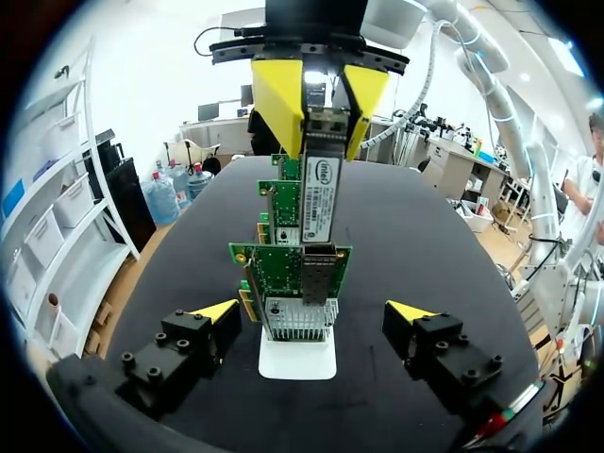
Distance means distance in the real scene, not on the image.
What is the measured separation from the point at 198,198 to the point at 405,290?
0.47 meters

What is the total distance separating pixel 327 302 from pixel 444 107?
3.48 metres

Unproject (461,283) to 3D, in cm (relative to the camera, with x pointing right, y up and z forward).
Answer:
(25.9, -9.1, 26.1)

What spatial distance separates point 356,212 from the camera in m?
0.40

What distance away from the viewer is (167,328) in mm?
60

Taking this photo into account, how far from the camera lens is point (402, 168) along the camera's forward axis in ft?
2.19

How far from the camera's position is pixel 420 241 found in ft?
1.13

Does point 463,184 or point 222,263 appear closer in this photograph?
point 222,263

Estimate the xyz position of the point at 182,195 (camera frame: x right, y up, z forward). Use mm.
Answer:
(-1256, 341, 1623)

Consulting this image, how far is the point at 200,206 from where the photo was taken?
39.5 cm

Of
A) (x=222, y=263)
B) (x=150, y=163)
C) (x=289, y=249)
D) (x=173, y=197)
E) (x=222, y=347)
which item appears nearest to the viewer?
(x=222, y=347)

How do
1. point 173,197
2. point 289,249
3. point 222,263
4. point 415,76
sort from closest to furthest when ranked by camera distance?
point 289,249 → point 222,263 → point 173,197 → point 415,76

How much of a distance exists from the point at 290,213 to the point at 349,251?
8.7 cm

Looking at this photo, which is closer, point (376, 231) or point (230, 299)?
point (230, 299)

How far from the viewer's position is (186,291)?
0.23 m

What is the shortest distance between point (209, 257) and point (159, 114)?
2.49m

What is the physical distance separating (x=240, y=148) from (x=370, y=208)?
3048 millimetres

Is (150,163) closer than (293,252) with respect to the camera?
No

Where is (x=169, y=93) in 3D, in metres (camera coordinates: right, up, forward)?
(-1.785, 1.721, 1.552)

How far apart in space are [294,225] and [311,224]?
9.2cm

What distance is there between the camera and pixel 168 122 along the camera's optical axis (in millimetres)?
1735

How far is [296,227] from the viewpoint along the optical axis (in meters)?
0.19

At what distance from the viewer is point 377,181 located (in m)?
0.54
